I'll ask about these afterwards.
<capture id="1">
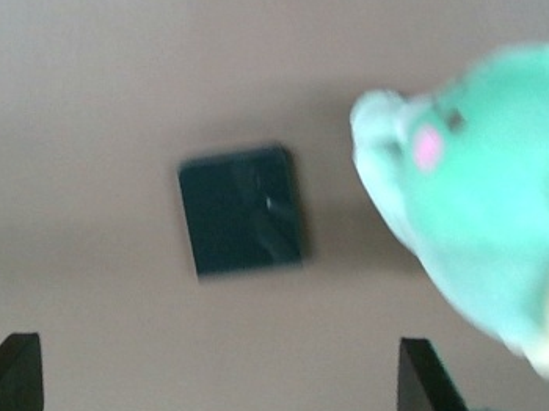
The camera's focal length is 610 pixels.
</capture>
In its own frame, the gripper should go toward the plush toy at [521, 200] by 11 cm to the right and 3 cm up.
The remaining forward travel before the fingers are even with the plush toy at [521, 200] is 6 cm.
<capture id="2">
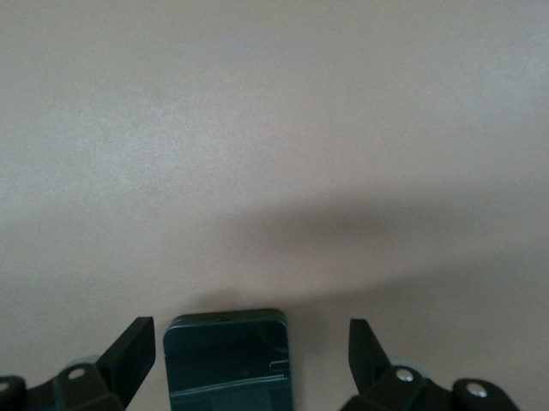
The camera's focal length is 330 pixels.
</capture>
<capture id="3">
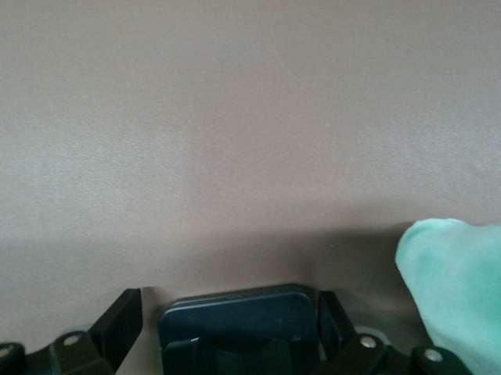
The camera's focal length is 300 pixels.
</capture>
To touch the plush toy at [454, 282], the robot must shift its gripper 8 cm to the right, 3 cm up and 5 cm back.
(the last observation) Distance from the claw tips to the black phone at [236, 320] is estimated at 2 cm.
